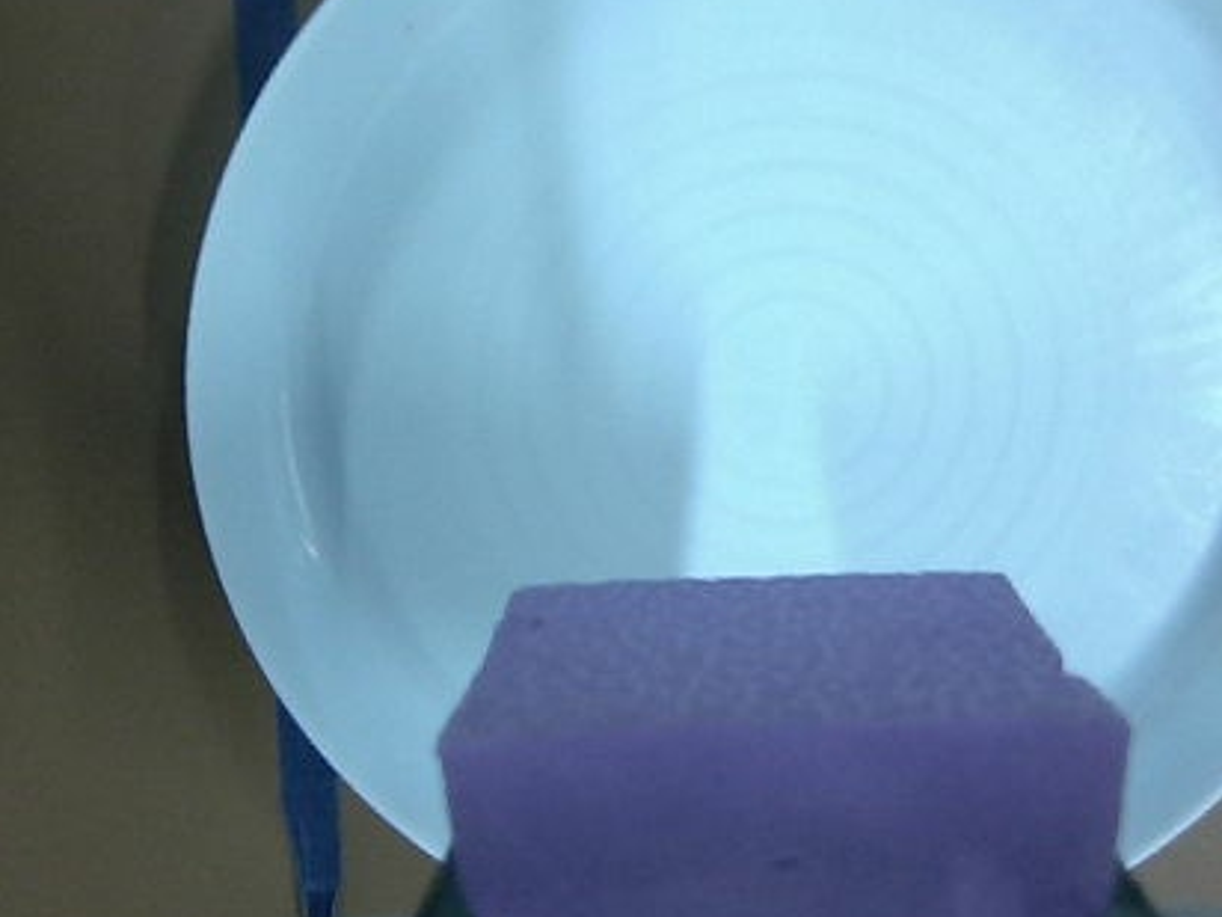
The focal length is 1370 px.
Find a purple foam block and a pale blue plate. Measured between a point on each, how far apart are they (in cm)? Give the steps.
Purple foam block: pixel (787, 799), depth: about 11.7 cm
Pale blue plate: pixel (805, 283), depth: about 22.9 cm
Gap in the image plane: about 5.0 cm
Depth gap = 22.9 - 11.7 = 11.2 cm
Distance = sqrt(gap in the image plane^2 + depth gap^2) = sqrt(5.0^2 + 11.2^2) = 12.3 cm
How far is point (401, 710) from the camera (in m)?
0.237
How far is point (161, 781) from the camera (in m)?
0.248
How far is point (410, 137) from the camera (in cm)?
22.3
